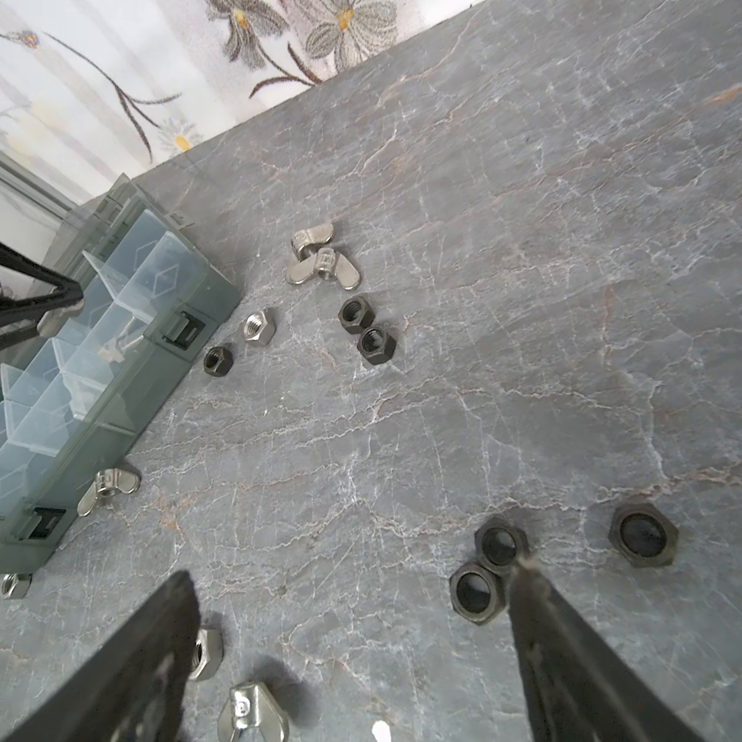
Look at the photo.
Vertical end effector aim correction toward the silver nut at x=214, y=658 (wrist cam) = Down
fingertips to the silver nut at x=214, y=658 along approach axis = 79 mm
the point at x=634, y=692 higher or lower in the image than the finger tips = Lower
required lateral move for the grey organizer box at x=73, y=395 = Left
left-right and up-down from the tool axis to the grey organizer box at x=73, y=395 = 218 mm to the left, then 89 mm down
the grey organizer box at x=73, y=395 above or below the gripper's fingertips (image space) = Above
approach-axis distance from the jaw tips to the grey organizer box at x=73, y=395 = 227 mm
